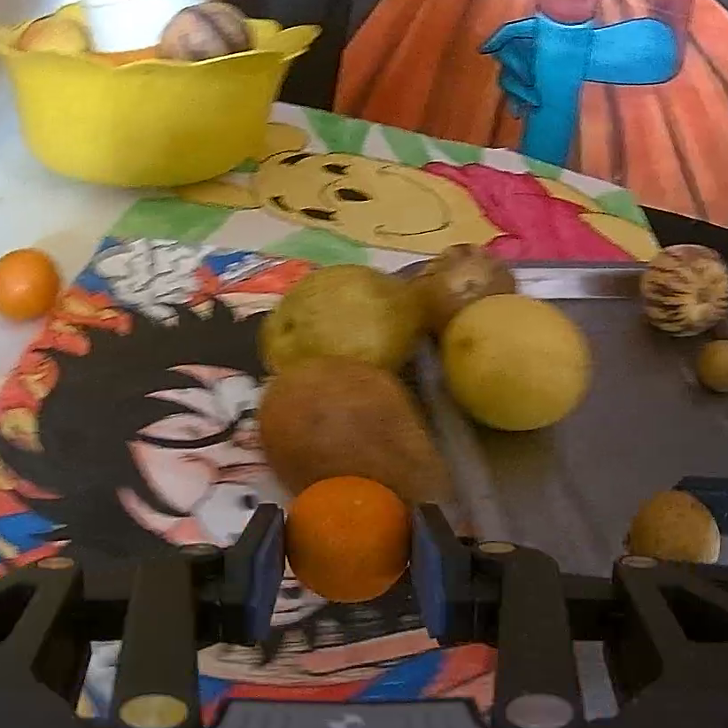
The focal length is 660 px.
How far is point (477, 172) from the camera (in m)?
0.511
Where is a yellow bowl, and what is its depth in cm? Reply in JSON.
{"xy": [127, 121], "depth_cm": 33.7}
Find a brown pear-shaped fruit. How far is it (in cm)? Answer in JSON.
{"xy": [333, 417], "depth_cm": 19.6}
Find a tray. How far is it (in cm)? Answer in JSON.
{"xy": [564, 489], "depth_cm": 24.5}
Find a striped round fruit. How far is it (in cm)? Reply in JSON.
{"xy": [687, 285], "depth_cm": 31.2}
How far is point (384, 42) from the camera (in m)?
0.705
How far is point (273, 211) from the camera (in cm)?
40.5
